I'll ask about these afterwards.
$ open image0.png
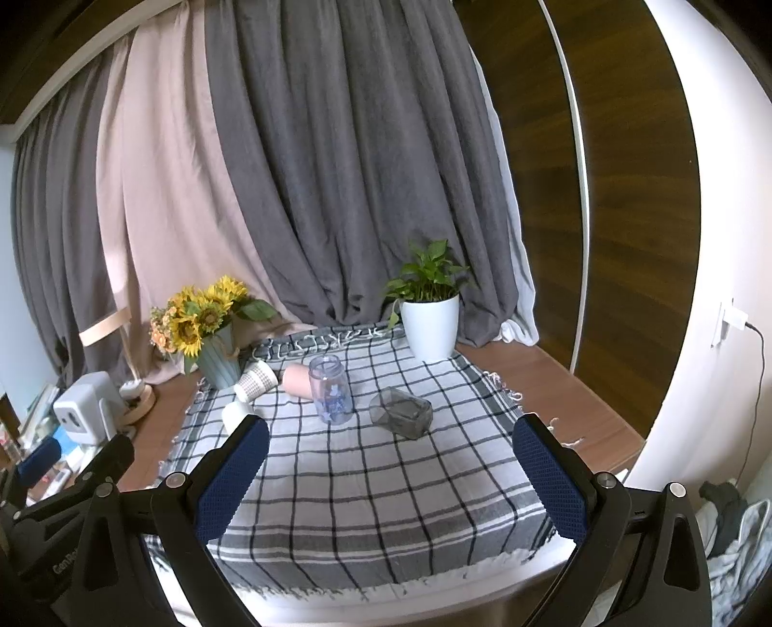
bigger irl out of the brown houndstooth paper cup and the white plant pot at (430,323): the white plant pot
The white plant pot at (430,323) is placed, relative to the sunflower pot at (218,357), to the right in this shot.
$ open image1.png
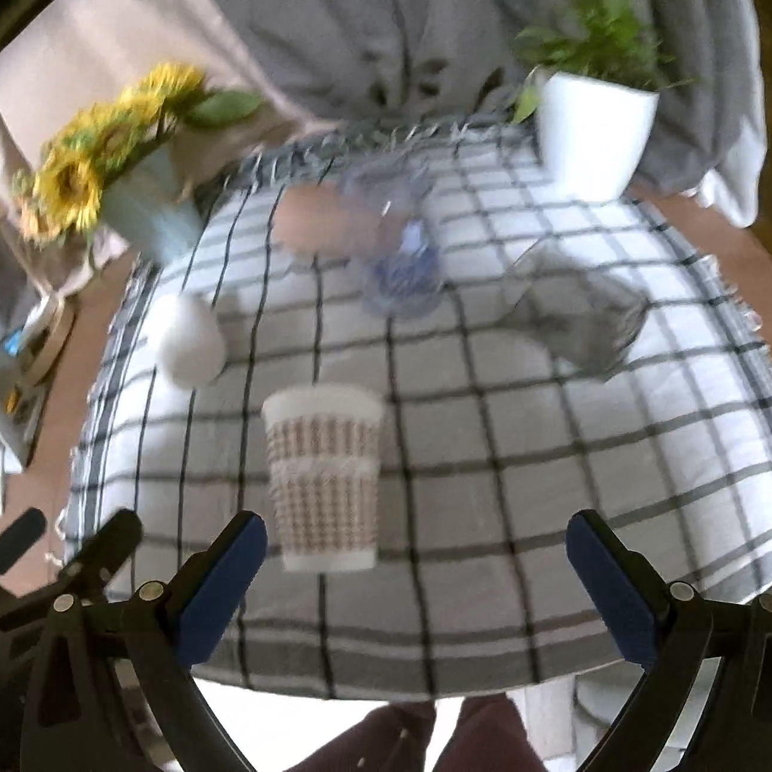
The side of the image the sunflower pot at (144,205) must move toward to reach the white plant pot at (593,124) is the right.
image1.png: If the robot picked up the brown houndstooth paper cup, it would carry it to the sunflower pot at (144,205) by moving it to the left in the frame.
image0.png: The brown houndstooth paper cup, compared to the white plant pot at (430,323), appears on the left side in the image.
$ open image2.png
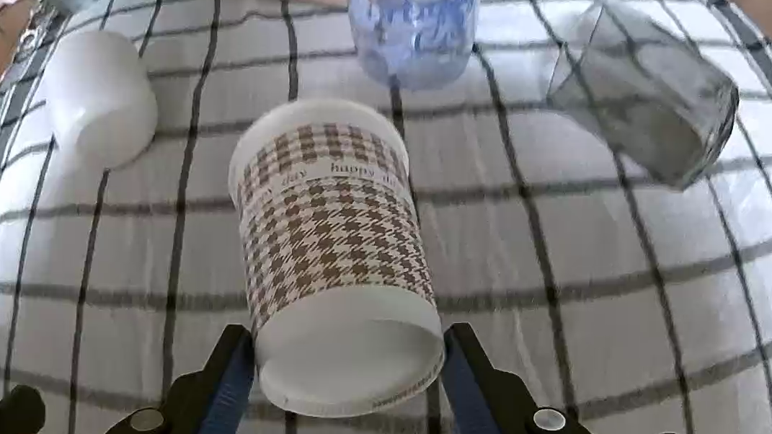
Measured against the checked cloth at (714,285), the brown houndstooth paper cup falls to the left in the image.
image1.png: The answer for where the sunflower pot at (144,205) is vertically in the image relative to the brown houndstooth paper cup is up.
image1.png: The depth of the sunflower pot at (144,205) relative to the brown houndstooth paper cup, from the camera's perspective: farther.
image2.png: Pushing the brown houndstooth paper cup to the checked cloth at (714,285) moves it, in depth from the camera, farther
